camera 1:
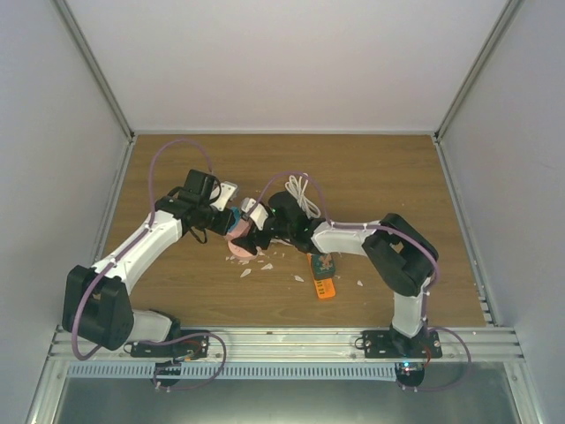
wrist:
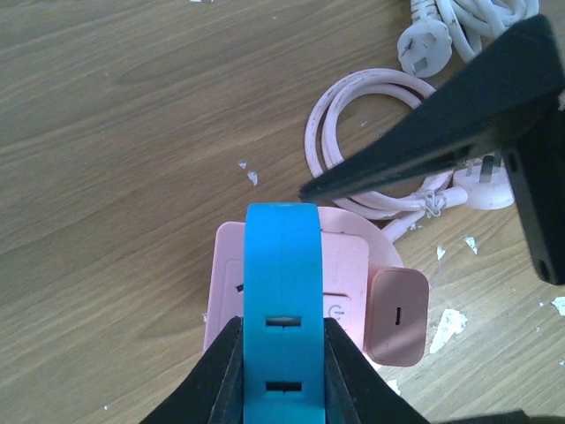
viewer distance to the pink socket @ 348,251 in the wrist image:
13.1 cm
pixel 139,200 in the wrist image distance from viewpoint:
20.7 cm
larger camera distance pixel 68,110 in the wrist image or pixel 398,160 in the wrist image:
Pixel 68,110 in the wrist image
